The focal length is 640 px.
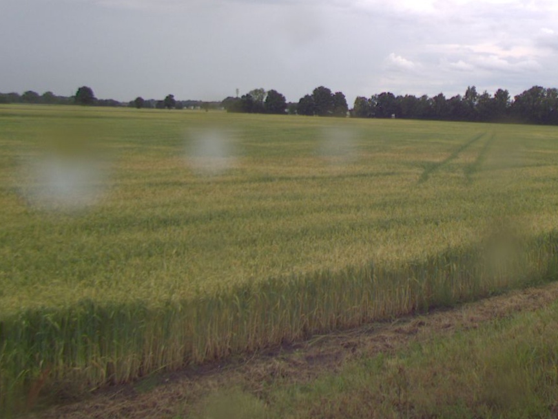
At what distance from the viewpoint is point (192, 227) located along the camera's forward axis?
10808mm

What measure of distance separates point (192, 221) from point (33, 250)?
120 inches

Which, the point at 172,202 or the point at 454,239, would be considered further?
the point at 172,202

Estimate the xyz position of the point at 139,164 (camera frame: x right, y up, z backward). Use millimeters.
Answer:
(-5424, 1764, -26447)

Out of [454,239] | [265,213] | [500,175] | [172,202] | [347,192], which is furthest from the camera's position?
[500,175]

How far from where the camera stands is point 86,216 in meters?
12.6

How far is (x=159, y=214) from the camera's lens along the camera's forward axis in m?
12.4

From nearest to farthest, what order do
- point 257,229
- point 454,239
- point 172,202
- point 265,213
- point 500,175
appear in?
point 454,239, point 257,229, point 265,213, point 172,202, point 500,175

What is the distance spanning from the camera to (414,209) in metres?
13.7

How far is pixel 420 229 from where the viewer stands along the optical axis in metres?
10.9

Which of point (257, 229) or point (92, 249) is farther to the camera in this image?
point (257, 229)

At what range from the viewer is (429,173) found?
24.7 metres

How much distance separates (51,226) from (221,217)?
289 centimetres

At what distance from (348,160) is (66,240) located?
22213mm

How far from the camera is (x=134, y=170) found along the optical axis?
22.9 m

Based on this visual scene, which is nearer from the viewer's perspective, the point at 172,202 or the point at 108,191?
the point at 172,202

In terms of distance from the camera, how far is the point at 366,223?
37.3 ft

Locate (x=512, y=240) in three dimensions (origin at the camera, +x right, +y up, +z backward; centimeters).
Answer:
(335, -45, -895)

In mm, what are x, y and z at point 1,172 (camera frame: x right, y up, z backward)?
(-8458, 1189, -21240)

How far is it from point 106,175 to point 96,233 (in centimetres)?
1041

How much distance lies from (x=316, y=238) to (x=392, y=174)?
13.7m

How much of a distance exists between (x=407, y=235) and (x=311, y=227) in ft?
5.53

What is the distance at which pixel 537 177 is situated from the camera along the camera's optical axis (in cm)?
2231
